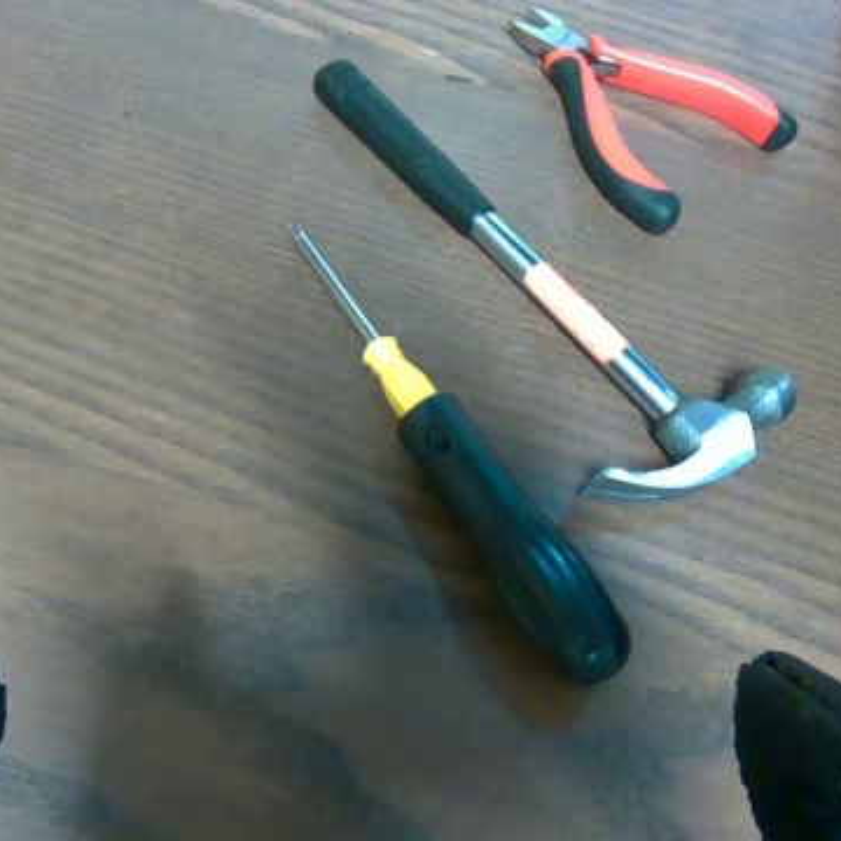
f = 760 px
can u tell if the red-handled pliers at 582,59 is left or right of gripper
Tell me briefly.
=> Pretty sure it's right.
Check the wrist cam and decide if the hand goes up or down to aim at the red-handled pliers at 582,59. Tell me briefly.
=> It's up.
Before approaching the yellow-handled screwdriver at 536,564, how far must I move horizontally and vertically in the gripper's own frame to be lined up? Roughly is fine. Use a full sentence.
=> Move the gripper 4 cm to the right and 3 cm down.
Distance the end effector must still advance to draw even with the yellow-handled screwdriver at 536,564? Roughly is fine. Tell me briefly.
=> 7 cm ahead.
